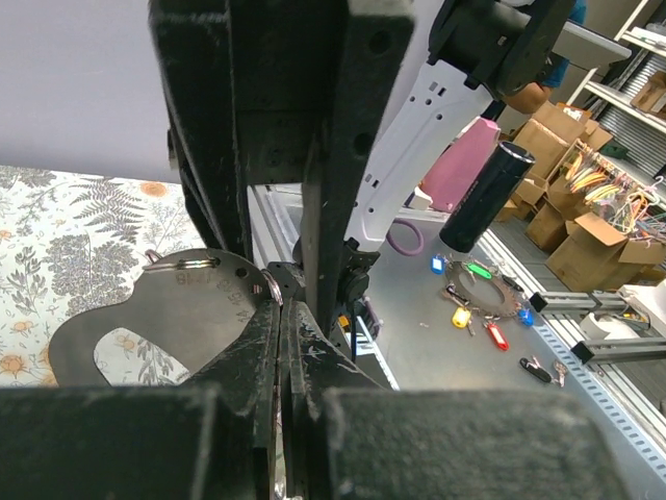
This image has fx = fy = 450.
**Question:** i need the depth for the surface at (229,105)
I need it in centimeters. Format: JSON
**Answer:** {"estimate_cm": 13.4}

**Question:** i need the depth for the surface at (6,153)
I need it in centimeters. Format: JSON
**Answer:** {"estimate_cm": 60.5}

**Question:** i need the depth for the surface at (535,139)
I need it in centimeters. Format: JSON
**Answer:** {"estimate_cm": 358.6}

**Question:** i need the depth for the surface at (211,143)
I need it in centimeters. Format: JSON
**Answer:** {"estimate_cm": 14.0}

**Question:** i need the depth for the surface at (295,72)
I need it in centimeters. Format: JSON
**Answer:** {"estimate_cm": 14.8}

